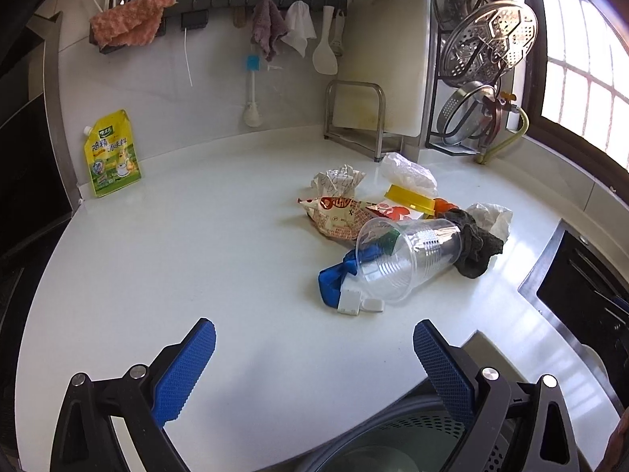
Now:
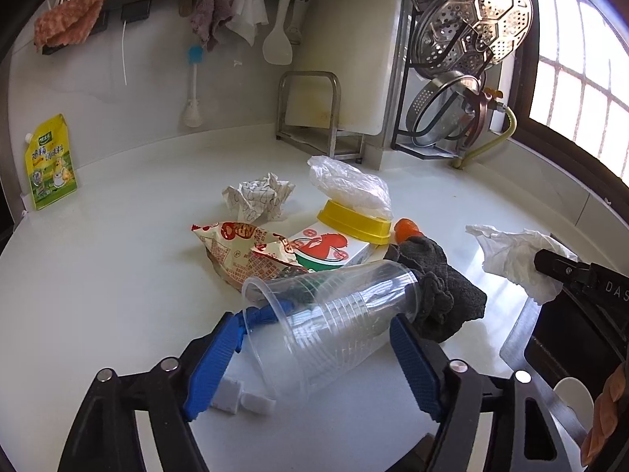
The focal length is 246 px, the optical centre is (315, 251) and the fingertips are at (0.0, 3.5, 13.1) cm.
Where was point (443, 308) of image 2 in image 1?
[477, 247]
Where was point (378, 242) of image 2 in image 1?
[429, 213]
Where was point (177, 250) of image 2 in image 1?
[276, 219]
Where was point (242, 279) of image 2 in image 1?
[342, 234]
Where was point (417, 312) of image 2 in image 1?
[461, 251]
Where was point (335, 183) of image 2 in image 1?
[408, 170]
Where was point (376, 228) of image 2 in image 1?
[427, 203]
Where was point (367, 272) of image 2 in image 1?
[430, 224]
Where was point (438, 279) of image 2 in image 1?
[472, 229]
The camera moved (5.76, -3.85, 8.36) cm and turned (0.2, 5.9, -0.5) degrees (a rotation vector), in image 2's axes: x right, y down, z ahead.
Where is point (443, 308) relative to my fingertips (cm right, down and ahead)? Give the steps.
In image 1: (477, 247)
Lens distortion: too large to triangulate
Estimated depth: about 13.9 cm
Right of the camera: about 8.2 cm
Down from the camera: about 3.6 cm
Offset = (right, down, depth) - fingertips = (8.2, 3.6, 13.9) - (0.0, 3.5, 13.1) = (8.2, 0.1, 0.8) cm
Between the fingers? no
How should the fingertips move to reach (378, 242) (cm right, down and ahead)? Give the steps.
In image 1: (429, 213)
Lens distortion: too large to triangulate
Estimated depth: about 21.3 cm
Right of the camera = (x - centre x) * depth / focal length = (378 - 315) * 21.3 / 246 = 5.5 cm
Down from the camera = (y - centre y) * depth / focal length = (242 - 251) * 21.3 / 246 = -0.8 cm
Offset = (right, down, depth) - fingertips = (5.5, -0.8, 21.3) - (0.0, 3.5, 13.1) = (5.5, -4.3, 8.2) cm
Between the fingers? no
